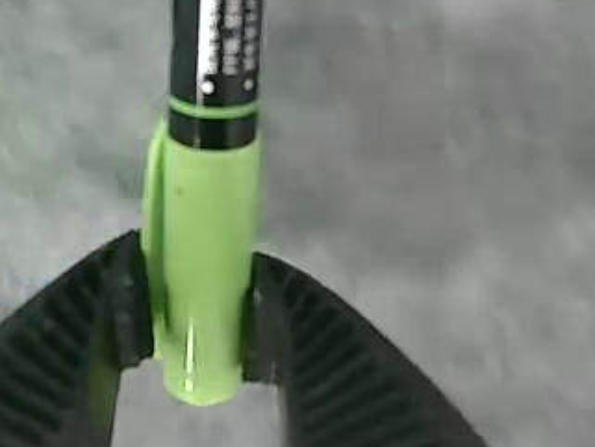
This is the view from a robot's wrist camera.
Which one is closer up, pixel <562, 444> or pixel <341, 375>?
Closer: pixel <341, 375>

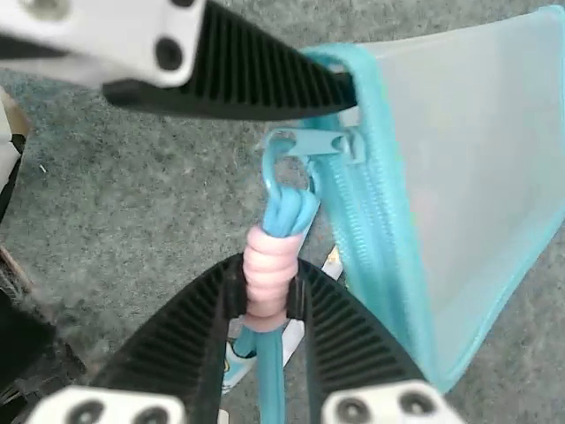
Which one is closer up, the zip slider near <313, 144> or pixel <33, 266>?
Closer: the zip slider near <313, 144>

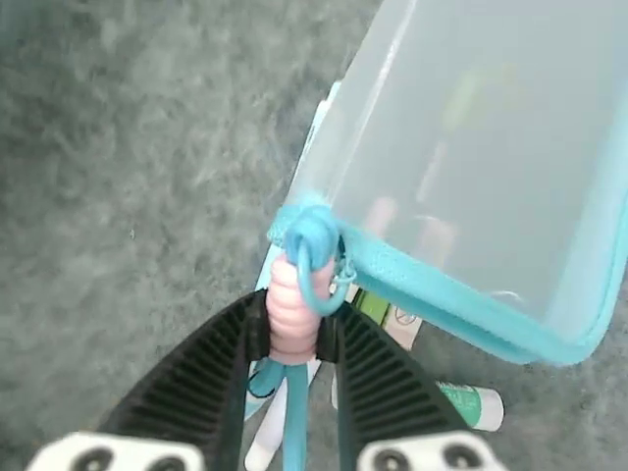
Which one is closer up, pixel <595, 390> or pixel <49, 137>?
Closer: pixel <49, 137>

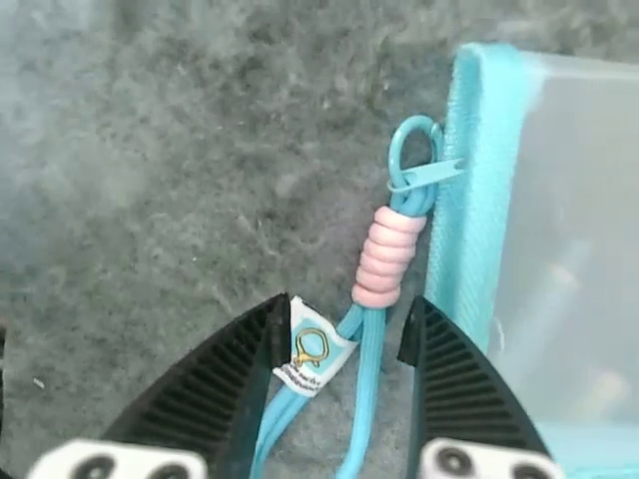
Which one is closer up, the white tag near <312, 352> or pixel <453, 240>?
Closer: pixel <453, 240>

